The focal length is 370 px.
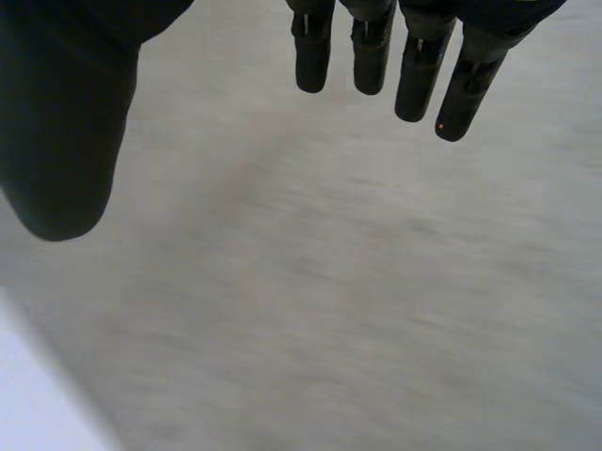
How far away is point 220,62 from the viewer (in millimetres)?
739

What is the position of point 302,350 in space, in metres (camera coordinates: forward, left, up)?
(0.561, -0.007, -0.195)

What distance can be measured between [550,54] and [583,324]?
1.617 feet

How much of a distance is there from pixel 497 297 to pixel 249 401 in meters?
0.41

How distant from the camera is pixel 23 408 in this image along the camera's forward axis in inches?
19.36

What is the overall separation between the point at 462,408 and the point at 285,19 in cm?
76.9

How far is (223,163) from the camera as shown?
0.67 m

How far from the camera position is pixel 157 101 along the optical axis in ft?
2.38

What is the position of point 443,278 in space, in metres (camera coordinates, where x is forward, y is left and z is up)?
(0.577, -0.227, -0.088)

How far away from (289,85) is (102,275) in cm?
48.0

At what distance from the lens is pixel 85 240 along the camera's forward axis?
647 mm

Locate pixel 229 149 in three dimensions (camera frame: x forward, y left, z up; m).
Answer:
(0.678, 0.124, 0.133)

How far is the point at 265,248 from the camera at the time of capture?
61.6 cm

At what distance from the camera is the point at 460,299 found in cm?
56.5

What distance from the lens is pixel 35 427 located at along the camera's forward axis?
47.9 centimetres

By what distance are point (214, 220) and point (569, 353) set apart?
0.58 m

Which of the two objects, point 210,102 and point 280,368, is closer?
point 280,368

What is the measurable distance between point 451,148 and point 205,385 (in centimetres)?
56.1

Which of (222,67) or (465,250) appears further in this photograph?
(222,67)

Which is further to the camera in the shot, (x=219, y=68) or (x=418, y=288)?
(x=219, y=68)

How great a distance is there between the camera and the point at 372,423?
52.4 cm
